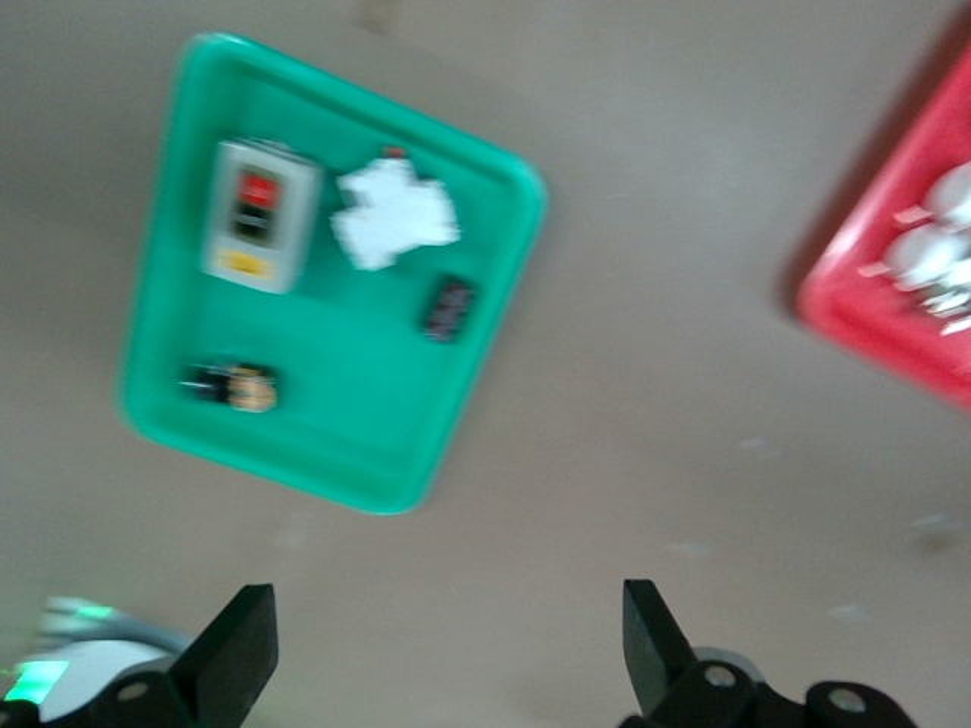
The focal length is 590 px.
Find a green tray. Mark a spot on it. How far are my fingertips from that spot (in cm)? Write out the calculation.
Where the fingertips would meet: at (453, 592), depth ≈ 16.4 cm
Green tray: at (336, 426), depth ≈ 53.2 cm
Forward = object depth - fingertip depth = 53.2 - 16.4 = 36.8 cm
Right of the fingertips ≈ -12.9 cm
Down from the fingertips ≈ -1.1 cm
Distance = √(forward² + right² + down²) = √(36.8² + (-12.9)² + (-1.1)²) = 39.0 cm
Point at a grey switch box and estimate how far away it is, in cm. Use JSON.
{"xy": [261, 216], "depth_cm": 40.8}
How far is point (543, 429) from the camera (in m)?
0.533
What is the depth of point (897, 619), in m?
0.623
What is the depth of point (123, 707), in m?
0.099
